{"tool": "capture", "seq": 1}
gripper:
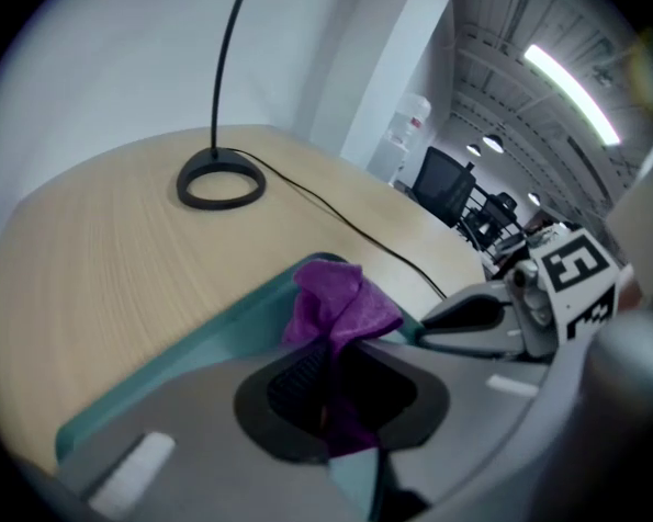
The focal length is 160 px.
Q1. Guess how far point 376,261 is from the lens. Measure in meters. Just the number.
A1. 0.23

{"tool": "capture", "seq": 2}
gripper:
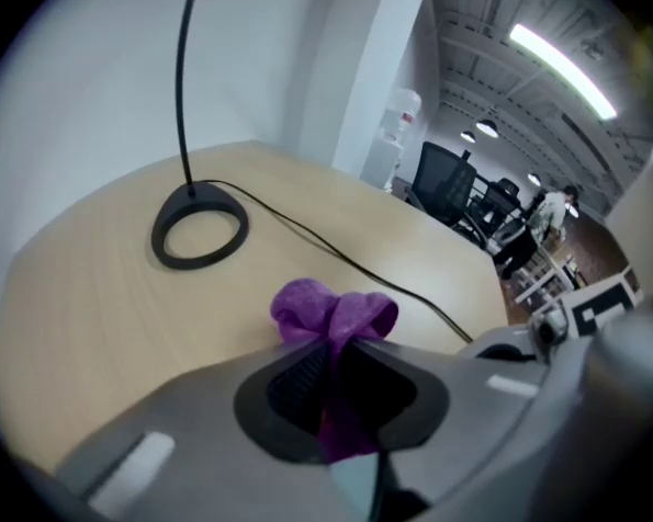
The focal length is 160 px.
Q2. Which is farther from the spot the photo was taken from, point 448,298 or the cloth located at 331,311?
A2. point 448,298

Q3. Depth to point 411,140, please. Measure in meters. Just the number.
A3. 3.16

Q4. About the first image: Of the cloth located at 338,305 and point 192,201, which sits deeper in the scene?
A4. point 192,201

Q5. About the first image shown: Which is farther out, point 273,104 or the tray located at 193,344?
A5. point 273,104

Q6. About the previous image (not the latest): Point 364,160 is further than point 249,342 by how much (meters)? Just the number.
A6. 0.98

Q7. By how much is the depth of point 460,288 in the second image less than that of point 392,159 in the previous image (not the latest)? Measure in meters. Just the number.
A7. 0.93

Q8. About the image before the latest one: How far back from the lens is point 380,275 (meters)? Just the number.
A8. 0.21

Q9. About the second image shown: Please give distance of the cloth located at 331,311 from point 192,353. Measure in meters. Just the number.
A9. 0.13

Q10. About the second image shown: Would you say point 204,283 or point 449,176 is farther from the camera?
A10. point 449,176

